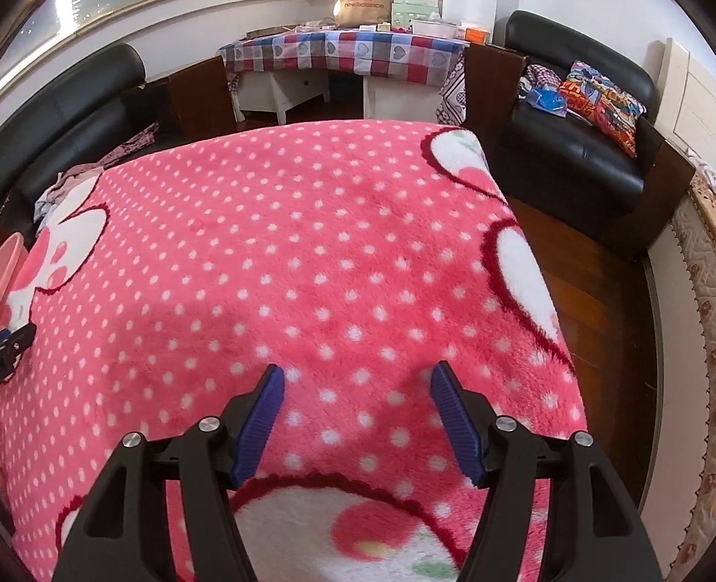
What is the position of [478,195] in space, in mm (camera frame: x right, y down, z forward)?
(82, -65, 177)

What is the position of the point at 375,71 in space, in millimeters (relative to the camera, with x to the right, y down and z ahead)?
(70, -852, 875)

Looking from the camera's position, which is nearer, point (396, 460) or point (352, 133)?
point (396, 460)

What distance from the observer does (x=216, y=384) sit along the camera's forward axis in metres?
0.121

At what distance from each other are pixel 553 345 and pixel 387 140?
0.193 meters

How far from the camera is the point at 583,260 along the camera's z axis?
0.789 m

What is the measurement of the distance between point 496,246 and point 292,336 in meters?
0.121

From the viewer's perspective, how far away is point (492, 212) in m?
0.168

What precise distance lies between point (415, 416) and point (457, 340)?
0.136ft

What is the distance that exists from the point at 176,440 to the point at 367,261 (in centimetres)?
12.7

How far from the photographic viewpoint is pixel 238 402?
3.45 inches

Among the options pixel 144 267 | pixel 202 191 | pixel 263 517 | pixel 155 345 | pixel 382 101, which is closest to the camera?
pixel 263 517

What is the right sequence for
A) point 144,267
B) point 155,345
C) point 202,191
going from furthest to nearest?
1. point 202,191
2. point 144,267
3. point 155,345

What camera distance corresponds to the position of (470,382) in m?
0.117

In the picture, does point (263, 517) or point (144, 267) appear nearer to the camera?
point (263, 517)

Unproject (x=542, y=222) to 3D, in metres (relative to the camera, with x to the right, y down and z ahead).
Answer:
(0.683, -0.254, 0.884)

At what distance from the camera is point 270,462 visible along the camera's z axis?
102mm

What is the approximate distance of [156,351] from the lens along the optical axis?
12.9 cm

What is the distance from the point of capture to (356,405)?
11.6cm

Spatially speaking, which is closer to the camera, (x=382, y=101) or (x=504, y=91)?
(x=504, y=91)

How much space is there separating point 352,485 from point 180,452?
0.069m

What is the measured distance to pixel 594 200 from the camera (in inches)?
27.89

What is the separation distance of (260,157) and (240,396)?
0.198 m
